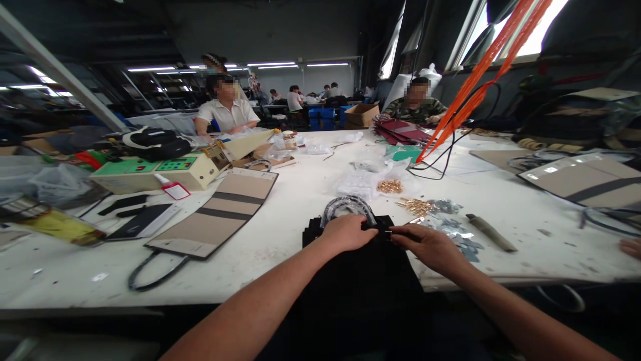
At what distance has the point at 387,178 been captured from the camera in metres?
0.734

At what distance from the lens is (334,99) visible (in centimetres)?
428.1

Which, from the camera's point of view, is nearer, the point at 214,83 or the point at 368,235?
the point at 368,235

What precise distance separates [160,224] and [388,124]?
1.537 meters

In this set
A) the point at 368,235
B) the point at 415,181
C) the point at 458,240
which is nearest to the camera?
the point at 368,235

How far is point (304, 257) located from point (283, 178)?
602mm

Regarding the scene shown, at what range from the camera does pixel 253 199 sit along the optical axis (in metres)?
0.639

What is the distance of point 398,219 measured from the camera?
1.717ft

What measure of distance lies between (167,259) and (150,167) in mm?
541

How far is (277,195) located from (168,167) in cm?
49.6

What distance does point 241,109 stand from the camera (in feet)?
5.598

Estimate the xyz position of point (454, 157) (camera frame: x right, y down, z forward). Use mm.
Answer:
(787, -199, 977)

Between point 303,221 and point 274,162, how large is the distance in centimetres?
48.5

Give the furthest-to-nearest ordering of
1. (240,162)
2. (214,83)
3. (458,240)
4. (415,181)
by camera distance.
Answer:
(214,83)
(240,162)
(415,181)
(458,240)

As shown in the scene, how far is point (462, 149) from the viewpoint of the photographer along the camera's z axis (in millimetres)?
1102

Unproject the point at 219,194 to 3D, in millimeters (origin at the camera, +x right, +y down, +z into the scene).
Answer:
(-451, 75, 662)

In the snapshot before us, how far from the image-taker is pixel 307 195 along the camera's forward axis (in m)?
0.668

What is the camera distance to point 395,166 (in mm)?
720

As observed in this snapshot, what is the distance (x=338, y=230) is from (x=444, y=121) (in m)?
0.569

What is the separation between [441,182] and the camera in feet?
2.380

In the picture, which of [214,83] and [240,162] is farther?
[214,83]

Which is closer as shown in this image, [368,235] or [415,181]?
[368,235]

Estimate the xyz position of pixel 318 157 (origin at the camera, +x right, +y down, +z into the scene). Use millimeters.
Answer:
(-53, -211, 1026)
